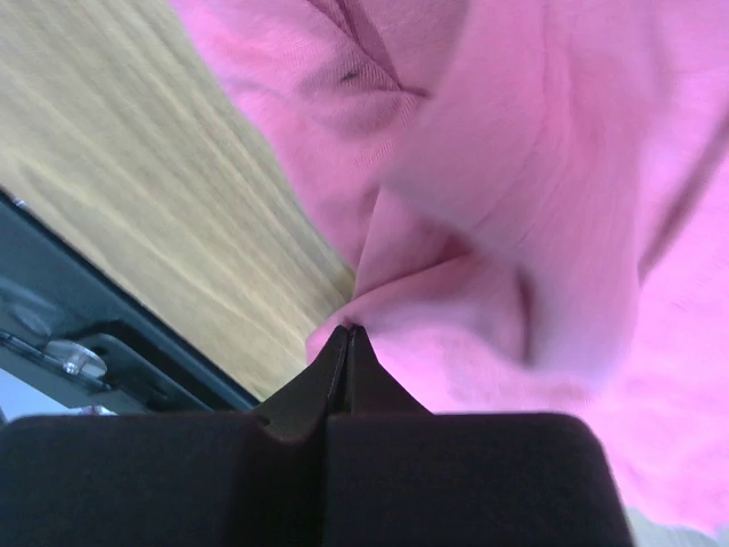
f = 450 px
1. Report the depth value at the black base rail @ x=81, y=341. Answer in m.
0.208
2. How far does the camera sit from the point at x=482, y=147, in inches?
4.2
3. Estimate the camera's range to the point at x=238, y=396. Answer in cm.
23.8
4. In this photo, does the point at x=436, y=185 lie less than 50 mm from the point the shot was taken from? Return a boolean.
False
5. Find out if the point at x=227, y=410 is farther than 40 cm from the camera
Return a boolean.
False
